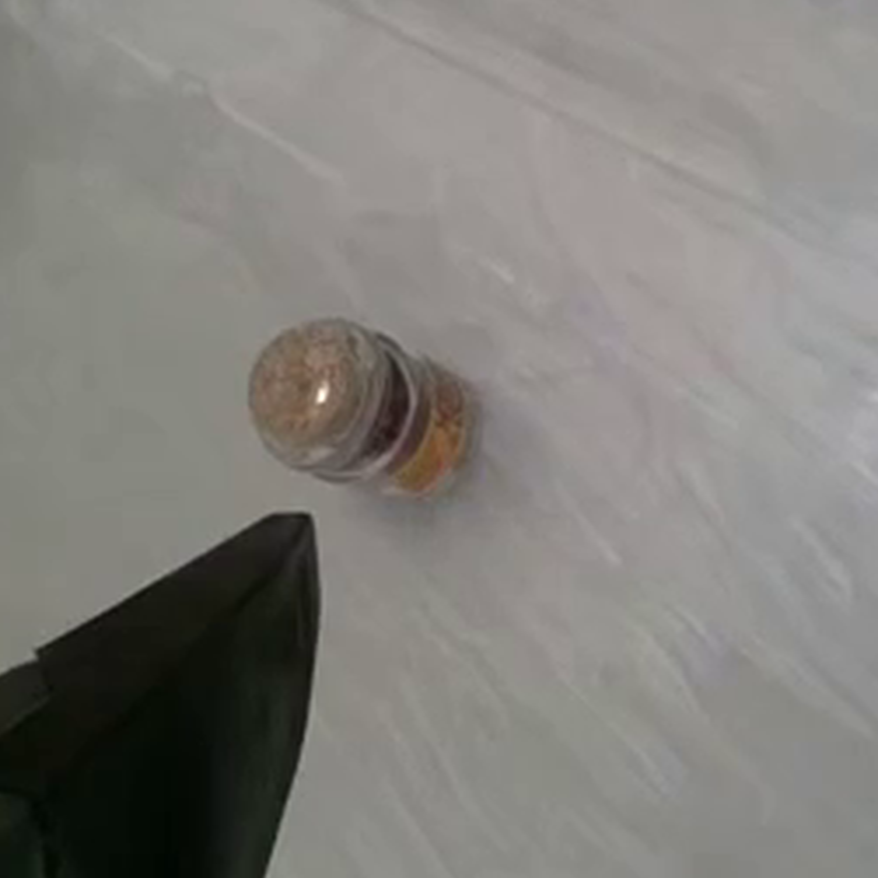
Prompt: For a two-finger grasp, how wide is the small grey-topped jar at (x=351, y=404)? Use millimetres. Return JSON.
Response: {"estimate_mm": 38}

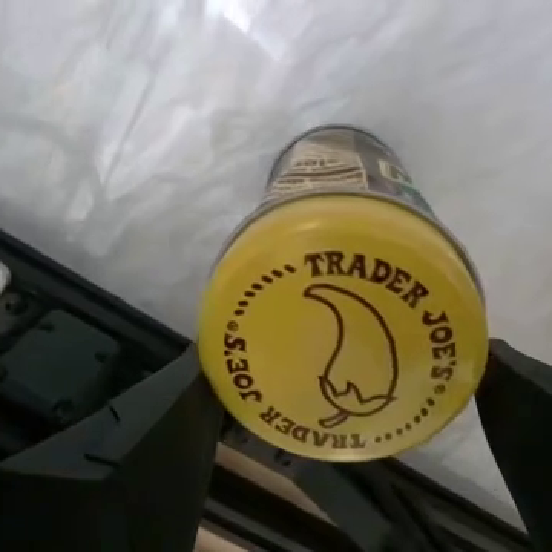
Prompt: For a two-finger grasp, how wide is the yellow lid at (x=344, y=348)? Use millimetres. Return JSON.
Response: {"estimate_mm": 46}

